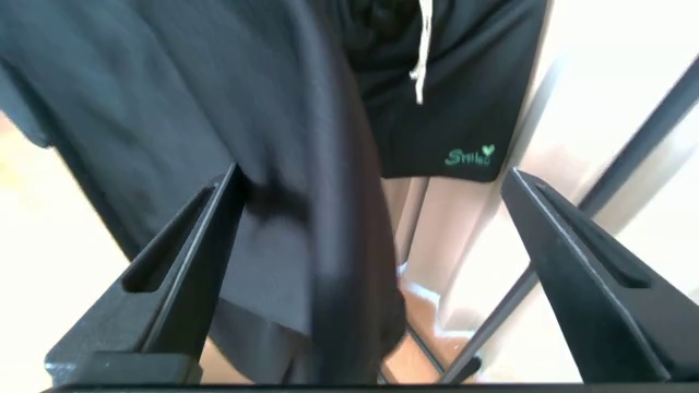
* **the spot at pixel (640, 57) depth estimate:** 442 millimeters.
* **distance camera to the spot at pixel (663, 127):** 302 millimeters.
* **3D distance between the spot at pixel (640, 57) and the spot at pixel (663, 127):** 208 millimeters.
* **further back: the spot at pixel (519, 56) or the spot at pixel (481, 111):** The spot at pixel (481, 111).
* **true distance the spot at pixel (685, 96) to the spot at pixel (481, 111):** 347 millimeters.
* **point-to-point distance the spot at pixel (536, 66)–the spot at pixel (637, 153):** 255 millimeters.
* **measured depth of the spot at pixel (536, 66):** 524 millimeters.
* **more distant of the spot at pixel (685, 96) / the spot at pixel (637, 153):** The spot at pixel (637, 153).
